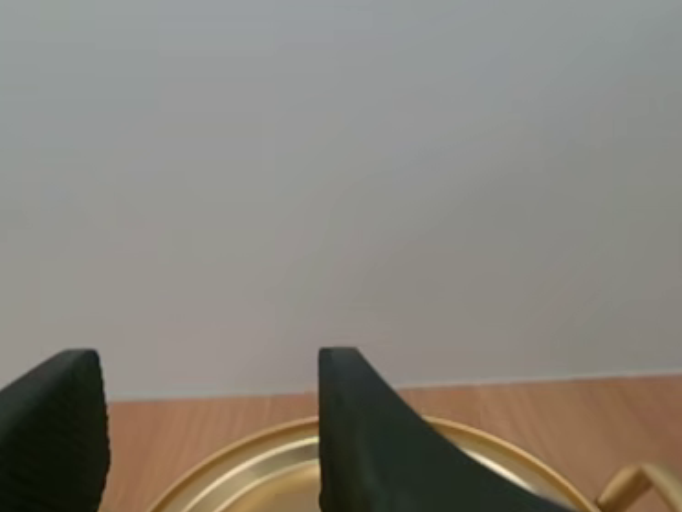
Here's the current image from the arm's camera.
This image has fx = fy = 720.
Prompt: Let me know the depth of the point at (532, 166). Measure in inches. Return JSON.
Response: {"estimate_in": 15.9}

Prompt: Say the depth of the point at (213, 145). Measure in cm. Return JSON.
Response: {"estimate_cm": 39.7}

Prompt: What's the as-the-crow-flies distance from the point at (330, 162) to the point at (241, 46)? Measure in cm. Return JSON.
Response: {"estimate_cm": 8.1}

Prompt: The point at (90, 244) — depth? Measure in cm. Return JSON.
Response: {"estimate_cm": 42.3}

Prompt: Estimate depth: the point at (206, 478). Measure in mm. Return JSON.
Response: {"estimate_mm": 289}

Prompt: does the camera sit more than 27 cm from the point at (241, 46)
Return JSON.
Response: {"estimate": true}

